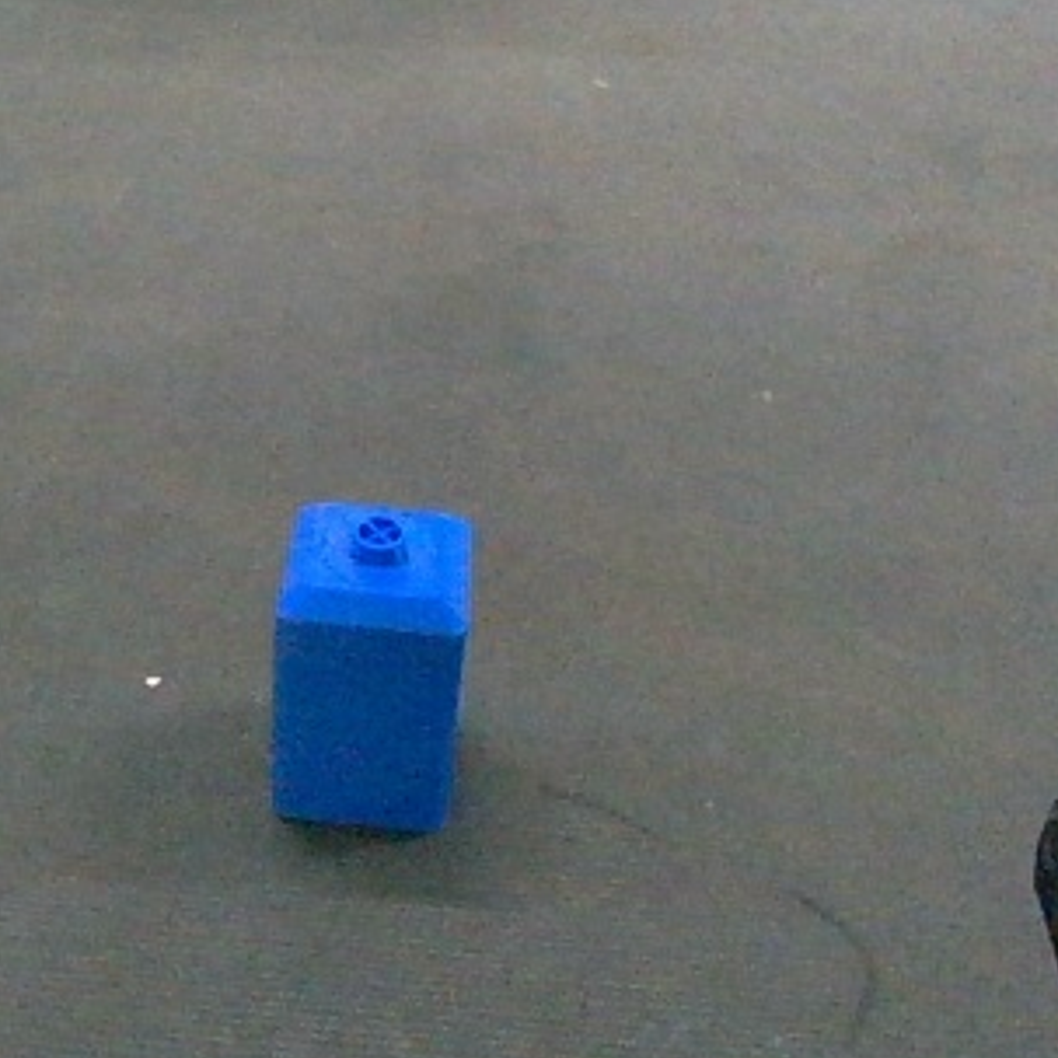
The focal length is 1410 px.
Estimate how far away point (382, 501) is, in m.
0.48
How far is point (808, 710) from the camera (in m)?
0.40
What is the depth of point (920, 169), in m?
0.80
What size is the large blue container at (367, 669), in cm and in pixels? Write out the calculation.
True span ≈ 8.1 cm
Opposite edges: (352, 822), (384, 509)
Span in the image = √((384 - 352)² + (822 - 509)²) = 315 px
